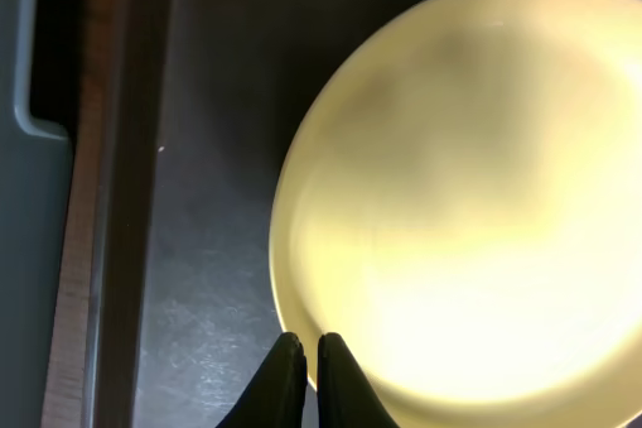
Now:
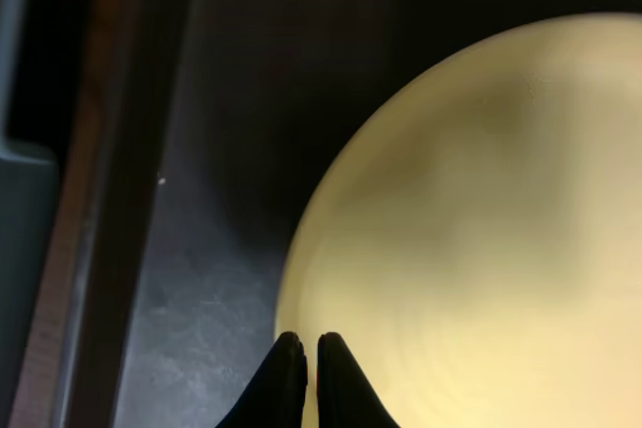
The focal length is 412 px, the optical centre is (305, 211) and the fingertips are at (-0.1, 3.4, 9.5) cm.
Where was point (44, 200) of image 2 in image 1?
[61, 172]
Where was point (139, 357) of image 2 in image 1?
[154, 306]
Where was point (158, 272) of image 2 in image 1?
[165, 228]
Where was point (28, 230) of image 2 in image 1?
[50, 200]
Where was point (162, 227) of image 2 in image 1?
[164, 189]
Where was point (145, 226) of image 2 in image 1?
[150, 189]
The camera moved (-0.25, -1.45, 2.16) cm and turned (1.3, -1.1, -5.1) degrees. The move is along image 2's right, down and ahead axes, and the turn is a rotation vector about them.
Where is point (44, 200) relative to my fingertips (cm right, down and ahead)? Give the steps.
Match in image 1: (61, 172)
Lens distortion: small
Corrected for the turn = (61, 172) rotated by (-1.3, 1.1, 5.1) degrees = (76, 161)
Disparity in y = 161 − 200 = -39 px
Pixels from centre = 161 − 211 = -50 px
Depth = (focal length × move down − pixels from centre × move ahead) / disparity = (412 × (-1.45) − (-50) × 2.16) / (-39) = (-597.4 − (-108)) / (-39) = -489.4 / (-39) = 12.5 cm
Right of the camera = (x − centre x) × depth / focal length = (44 − 305) × 12.5 / 412 = -7.9 cm
Down from the camera = (y − centre y) × depth / focal length = (200 − 211) × 12.5 / 412 = -0.3 cm
Offset = (right, down, depth) − fingertips = (-7.9, -0.3, 12.5) − (-0.1, 3.4, 9.5) = (-7.8, -3.7, 3.0) cm
If I closed now, would that point be between the fingertips? no
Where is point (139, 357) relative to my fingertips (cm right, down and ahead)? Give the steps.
Match in image 1: (154, 306)
Lens distortion: small
Corrected for the turn = (154, 306) rotated by (-1.3, 1.1, 5.1) degrees = (154, 302)
Disparity in y = 302 − 357 = -55 px
Pixels from centre = 302 − 211 = 91 px
Depth = (focal length × move down − pixels from centre × move ahead) / disparity = (412 × (-1.45) − 91 × 2.16) / (-55) = (-597.4 − 196.56) / (-55) = -793.96 / (-55) = 14.4 cm
Right of the camera = (x − centre x) × depth / focal length = (139 − 305) × 14.4 / 412 = -5.8 cm
Down from the camera = (y − centre y) × depth / focal length = (357 − 211) × 14.4 / 412 = 5.1 cm
Offset = (right, down, depth) − fingertips = (-5.8, 5.1, 14.4) − (-0.1, 3.4, 9.5) = (-5.7, 1.7, 4.9) cm
If I closed now, would that point be between the fingertips? no
